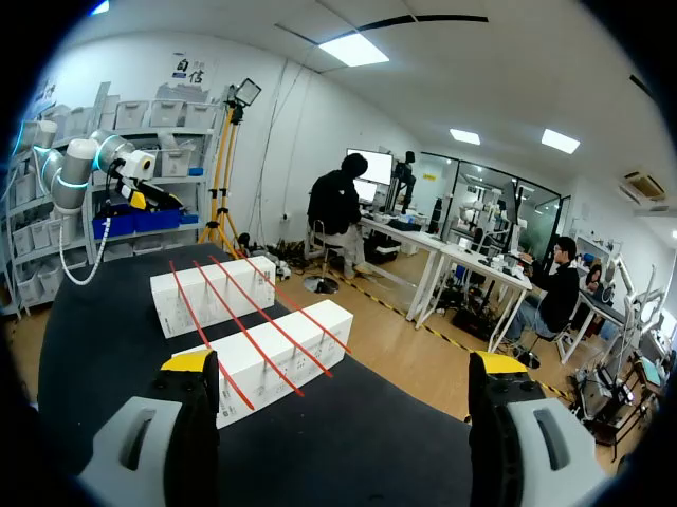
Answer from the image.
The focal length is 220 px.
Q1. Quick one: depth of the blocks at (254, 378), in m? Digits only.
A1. 0.231

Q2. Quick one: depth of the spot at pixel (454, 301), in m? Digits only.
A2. 2.392

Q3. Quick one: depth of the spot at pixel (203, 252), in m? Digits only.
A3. 0.697

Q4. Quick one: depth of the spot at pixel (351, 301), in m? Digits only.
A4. 2.116

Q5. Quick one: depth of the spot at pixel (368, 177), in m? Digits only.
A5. 2.443

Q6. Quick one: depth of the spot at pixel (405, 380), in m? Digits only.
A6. 1.260

